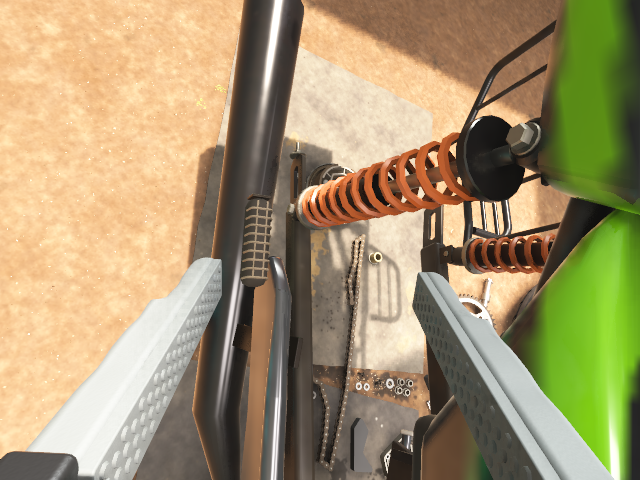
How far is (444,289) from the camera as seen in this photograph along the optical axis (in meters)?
0.149

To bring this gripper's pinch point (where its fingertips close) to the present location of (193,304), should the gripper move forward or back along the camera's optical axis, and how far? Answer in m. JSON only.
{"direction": "back", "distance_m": 0.041}

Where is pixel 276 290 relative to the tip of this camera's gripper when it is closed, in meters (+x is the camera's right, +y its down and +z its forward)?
(-0.042, 0.031, 0.218)

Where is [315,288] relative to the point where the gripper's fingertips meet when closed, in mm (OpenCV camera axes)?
(-10, 92, 735)

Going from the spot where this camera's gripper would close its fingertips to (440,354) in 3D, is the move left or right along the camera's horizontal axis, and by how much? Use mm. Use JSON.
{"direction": "right", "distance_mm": 40}

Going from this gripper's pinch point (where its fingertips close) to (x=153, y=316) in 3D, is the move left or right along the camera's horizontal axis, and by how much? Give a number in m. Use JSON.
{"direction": "left", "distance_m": 0.049}

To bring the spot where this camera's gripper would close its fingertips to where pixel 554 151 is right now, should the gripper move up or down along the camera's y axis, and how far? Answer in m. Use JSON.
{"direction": "up", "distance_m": 0.064}

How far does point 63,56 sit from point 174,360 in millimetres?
912

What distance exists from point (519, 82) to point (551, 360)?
585 mm

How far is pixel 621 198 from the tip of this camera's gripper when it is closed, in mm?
135

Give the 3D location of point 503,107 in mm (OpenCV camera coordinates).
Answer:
(645, -465, 1393)

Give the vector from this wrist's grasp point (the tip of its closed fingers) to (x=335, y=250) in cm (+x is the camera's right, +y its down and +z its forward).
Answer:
(3.7, 0.7, 78.2)

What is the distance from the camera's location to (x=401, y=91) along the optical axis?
3.888 feet

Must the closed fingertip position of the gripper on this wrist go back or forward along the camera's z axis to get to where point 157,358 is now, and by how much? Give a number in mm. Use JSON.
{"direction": "back", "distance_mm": 68}

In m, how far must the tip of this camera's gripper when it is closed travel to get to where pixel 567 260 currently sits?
0.120

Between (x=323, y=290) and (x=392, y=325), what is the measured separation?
0.665 ft

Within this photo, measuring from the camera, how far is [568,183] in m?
0.195

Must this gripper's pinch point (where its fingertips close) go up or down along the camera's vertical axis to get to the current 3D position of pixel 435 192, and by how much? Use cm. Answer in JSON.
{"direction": "up", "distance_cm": 5.2}

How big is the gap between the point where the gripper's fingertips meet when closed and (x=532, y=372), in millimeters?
111

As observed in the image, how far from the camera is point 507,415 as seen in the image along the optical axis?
3.52 inches
